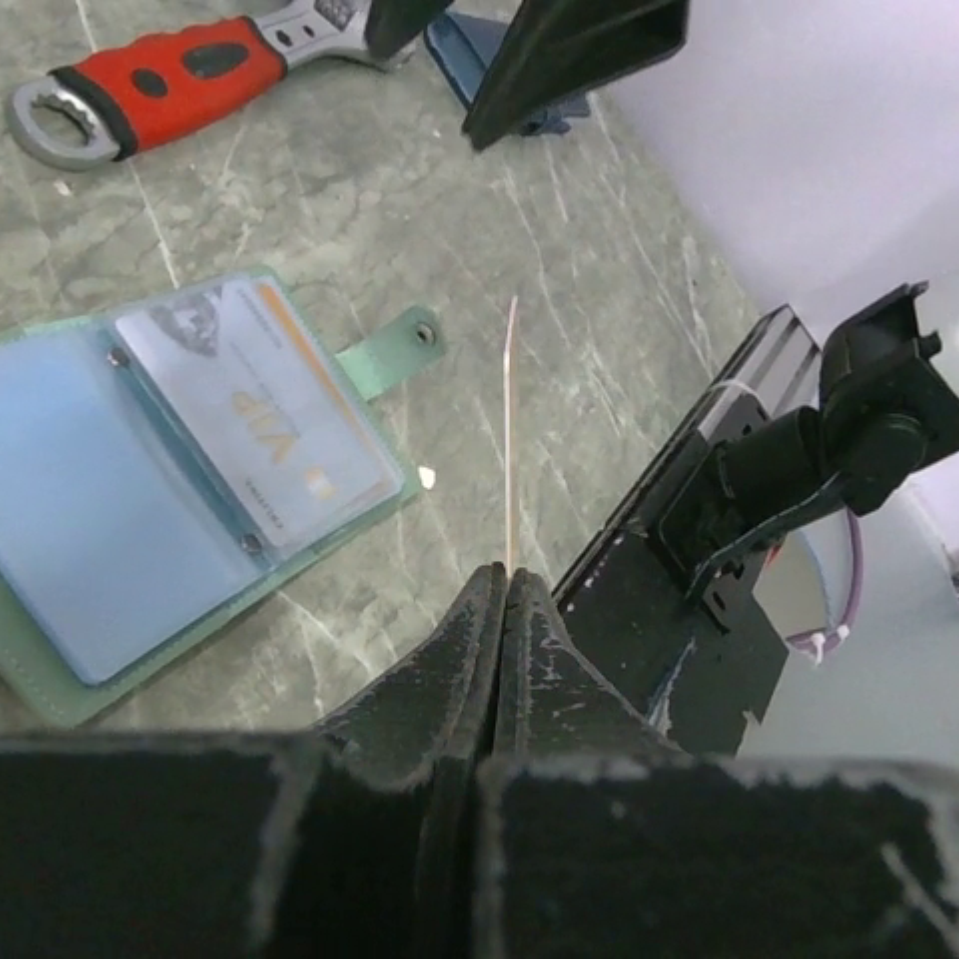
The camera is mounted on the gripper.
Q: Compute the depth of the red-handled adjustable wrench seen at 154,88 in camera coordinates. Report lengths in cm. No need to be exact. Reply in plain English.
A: Along the camera's viewing axis, the red-handled adjustable wrench seen at 154,88 is 31 centimeters out.
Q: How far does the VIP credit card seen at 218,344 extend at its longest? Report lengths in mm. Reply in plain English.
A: In real life, the VIP credit card seen at 218,344 is about 93 millimeters long.
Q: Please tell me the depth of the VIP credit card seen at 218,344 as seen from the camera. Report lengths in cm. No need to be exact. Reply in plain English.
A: The VIP credit card seen at 218,344 has a depth from the camera of 28 centimeters.
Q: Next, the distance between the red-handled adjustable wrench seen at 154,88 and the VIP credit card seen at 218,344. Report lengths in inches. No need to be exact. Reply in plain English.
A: Straight-line distance, the red-handled adjustable wrench seen at 154,88 to the VIP credit card seen at 218,344: 4 inches.
